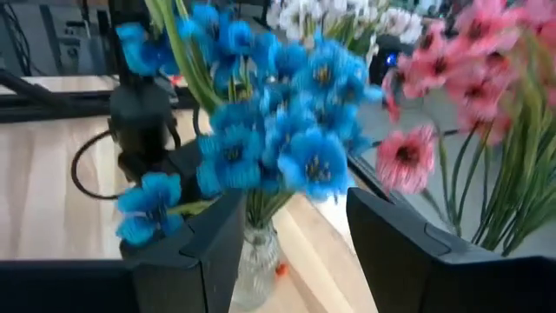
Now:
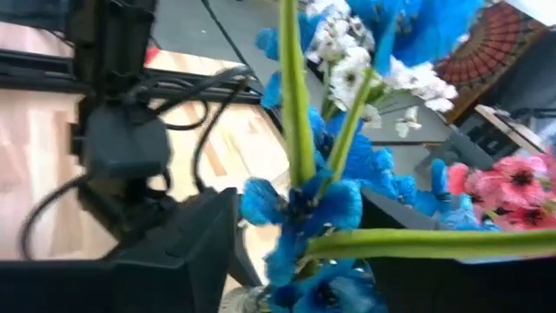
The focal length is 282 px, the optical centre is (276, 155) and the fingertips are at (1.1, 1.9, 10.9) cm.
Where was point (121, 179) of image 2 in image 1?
[136, 132]
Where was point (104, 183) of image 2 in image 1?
[132, 146]
